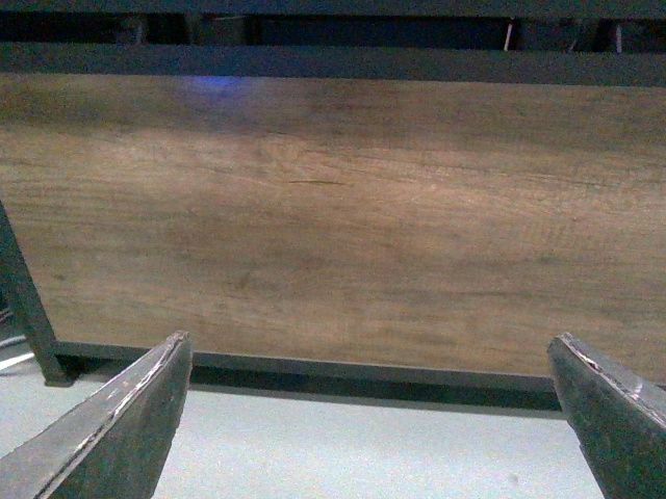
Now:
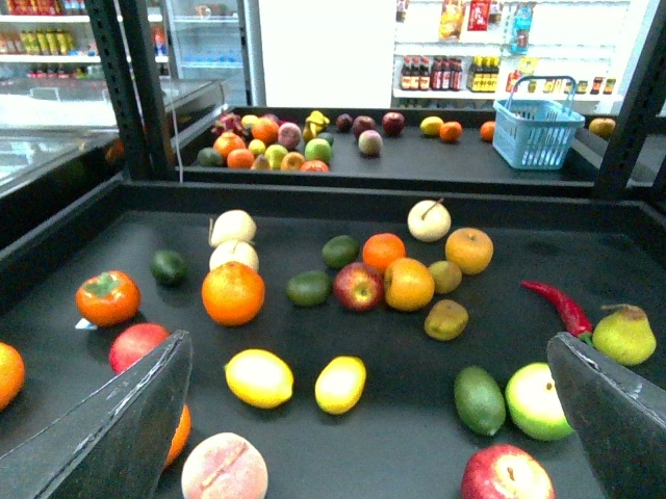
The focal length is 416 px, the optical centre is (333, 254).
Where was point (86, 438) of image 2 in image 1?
on the gripper
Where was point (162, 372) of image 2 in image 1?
on the gripper
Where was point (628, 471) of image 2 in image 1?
on the gripper
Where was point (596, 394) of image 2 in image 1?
on the gripper
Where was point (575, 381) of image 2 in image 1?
on the gripper
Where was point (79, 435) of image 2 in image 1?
on the gripper
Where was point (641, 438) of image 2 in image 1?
on the gripper
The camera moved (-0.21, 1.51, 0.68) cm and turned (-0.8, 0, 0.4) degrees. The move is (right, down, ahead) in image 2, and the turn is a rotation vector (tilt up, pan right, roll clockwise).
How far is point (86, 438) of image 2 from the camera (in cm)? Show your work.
Match in image 1: it moves with the camera, so can't triangulate
Estimated depth ≈ 6.5 cm
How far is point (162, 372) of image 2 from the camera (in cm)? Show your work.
Match in image 1: it moves with the camera, so can't triangulate
Estimated depth ≈ 8.4 cm
